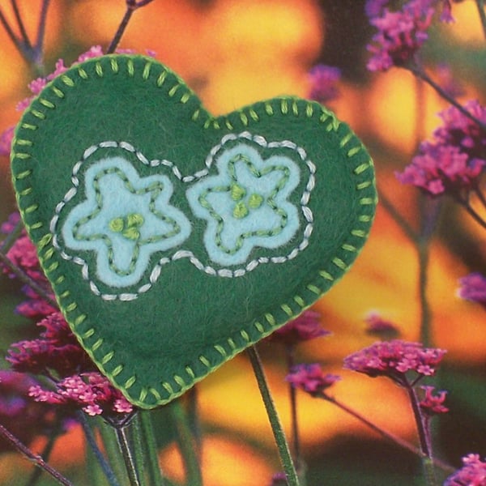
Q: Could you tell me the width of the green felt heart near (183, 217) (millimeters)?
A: I'd estimate 83 mm.
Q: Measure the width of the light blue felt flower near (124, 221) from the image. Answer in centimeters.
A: About 3.0 cm across.
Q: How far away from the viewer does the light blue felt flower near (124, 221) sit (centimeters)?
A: Roughly 25.6 cm from the viewpoint.
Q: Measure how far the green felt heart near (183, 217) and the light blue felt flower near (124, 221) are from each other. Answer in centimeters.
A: roughly 1.4 cm
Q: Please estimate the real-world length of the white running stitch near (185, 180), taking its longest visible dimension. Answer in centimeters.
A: Estimated 6.3 cm.
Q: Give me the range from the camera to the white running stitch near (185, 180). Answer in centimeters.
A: Depth: 25.8 cm.
